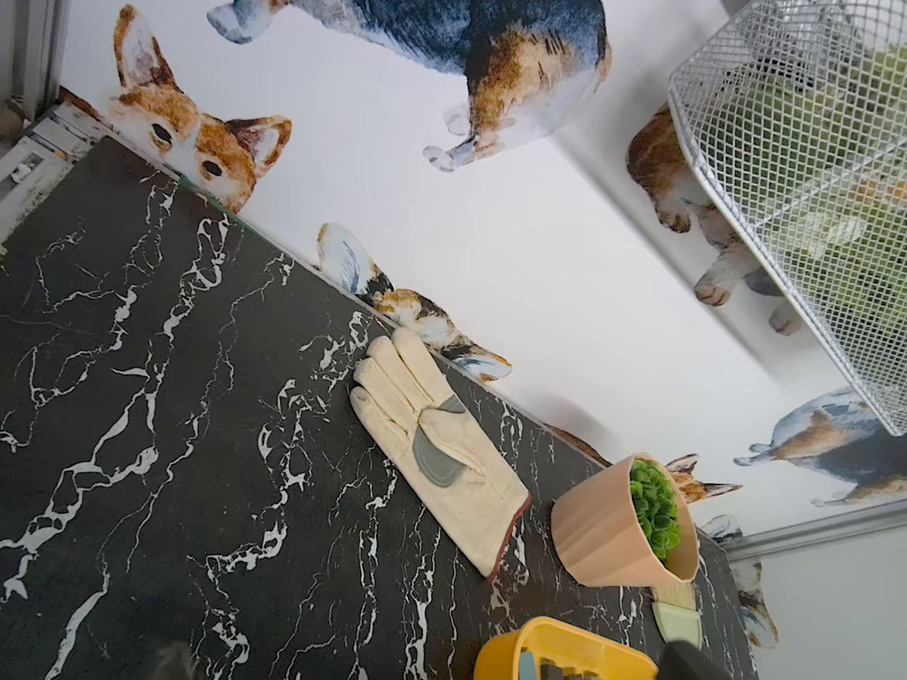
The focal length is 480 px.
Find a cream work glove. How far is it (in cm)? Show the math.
Pixel: (425, 430)
Endpoints: (368, 348), (505, 542)
Apparent size = √((505 − 368)² + (542 − 348)²) = 237 px
Actual size ≈ 24.3 cm
Depth = focal length × actual size / apparent size = 480 × 24.3 / 237 = 49.2 cm
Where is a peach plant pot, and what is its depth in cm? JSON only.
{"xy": [598, 535], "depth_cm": 52.2}
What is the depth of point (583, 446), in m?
0.755
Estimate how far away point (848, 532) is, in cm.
82.1
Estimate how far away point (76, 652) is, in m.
0.274
